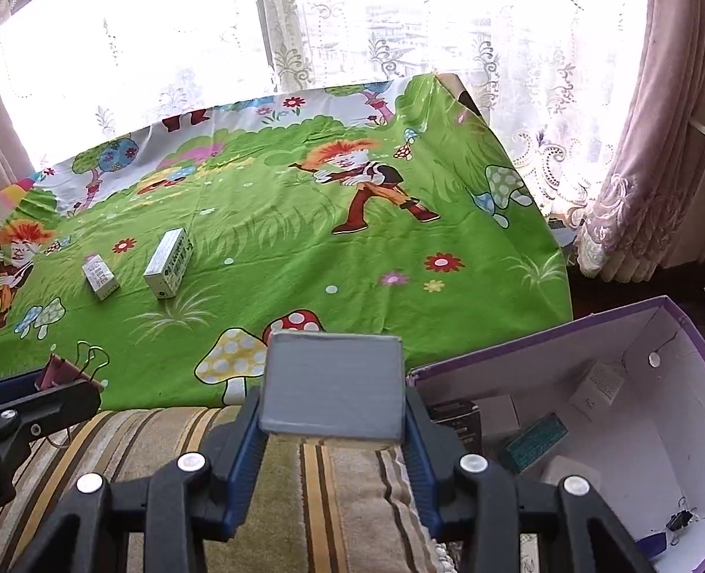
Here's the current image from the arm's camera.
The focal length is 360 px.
**Question:** Quick one: depth of the spot at pixel (x=435, y=83)? Answer in a sentence.
**Answer:** Its depth is about 0.45 m.

**Question:** Less than 0.2 m between the lens and the spot at pixel (x=50, y=280)? Yes or no?
**Answer:** no

**Question:** Tell me whether the spot at pixel (x=133, y=213) is closer to the camera than the spot at pixel (x=484, y=347). Yes or no?
**Answer:** no

